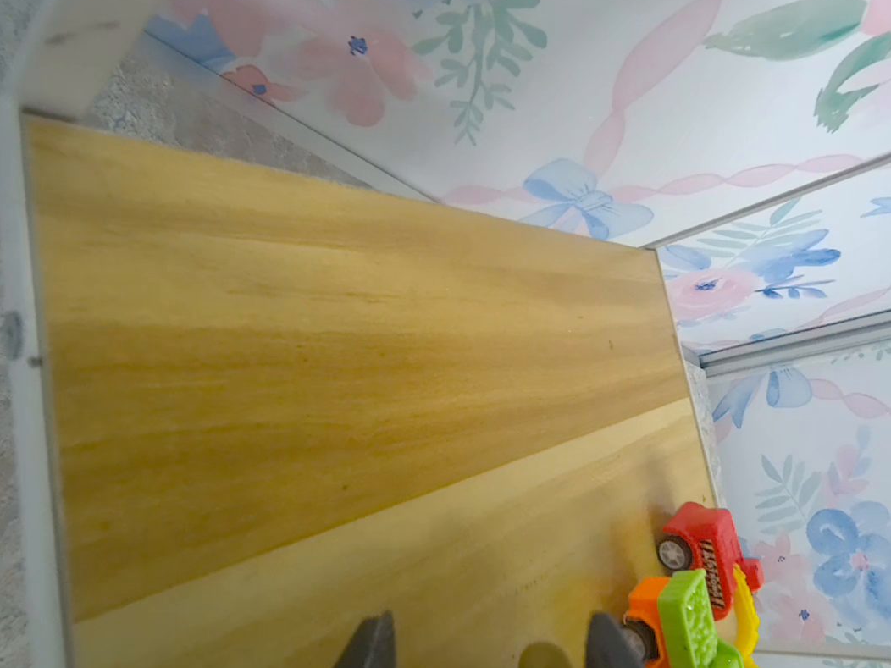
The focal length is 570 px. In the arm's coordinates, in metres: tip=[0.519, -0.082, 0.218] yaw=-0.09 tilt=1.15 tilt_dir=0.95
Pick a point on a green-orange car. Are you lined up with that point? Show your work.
Green-orange car: pixel (689, 642)
Going straight down, the gripper lands at: (338, 640)
Gap right in the picture ≈ 0.127 m
Gap up in the picture ≈ -0.006 m
Picture right, in the arm's axes = (cos(yaw), sin(yaw)) = (cos(-0.09), sin(-0.09)) = (0.996, -0.090)
Picture up, in the arm's axes = (-sin(yaw), cos(yaw)) = (0.090, 0.996)
Move = gap right × picture right + gap up × picture up = 0.127 × (0.996, -0.090) + (-0.006) × (0.090, 0.996) = (0.126, -0.017) m
Target = tip + move = (0.519, -0.082) + (0.126, -0.017) = (0.645, -0.099) m
Length of the move = √(0.126² + (-0.017)²) = 0.127 m
Lined up (within 0.02 m)? 0.127 ≥ 0.02, so no
